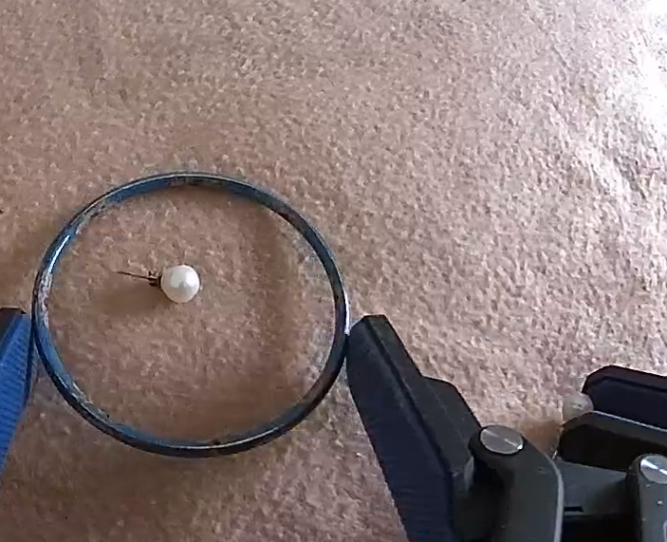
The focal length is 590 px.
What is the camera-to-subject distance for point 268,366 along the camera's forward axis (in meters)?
0.132

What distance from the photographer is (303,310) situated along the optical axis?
0.141m

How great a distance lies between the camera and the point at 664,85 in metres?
0.252

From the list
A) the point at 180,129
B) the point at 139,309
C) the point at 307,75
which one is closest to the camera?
the point at 139,309

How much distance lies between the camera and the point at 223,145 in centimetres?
15.4

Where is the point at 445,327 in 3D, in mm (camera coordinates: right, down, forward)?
(29, 15, 151)

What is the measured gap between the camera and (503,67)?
0.685 feet

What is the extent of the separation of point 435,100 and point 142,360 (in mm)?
125

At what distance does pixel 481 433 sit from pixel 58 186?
0.368 ft

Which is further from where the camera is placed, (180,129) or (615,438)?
(180,129)

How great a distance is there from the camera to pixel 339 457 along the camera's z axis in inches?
5.05

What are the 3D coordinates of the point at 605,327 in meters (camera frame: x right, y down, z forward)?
(0.086, 0.020, 0.170)

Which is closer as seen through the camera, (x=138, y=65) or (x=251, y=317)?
(x=251, y=317)

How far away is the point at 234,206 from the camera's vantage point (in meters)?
0.147

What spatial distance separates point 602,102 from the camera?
0.723 ft

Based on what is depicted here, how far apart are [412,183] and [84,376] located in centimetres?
10.2

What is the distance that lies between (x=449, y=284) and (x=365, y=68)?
77 millimetres

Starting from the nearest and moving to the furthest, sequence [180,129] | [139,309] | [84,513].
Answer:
[84,513]
[139,309]
[180,129]

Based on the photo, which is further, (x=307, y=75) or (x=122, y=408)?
(x=307, y=75)

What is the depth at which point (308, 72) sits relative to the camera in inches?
6.97

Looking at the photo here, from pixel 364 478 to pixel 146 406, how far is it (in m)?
0.051

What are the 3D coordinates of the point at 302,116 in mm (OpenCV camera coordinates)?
(-8, -45, 167)

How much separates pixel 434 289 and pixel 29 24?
145 millimetres
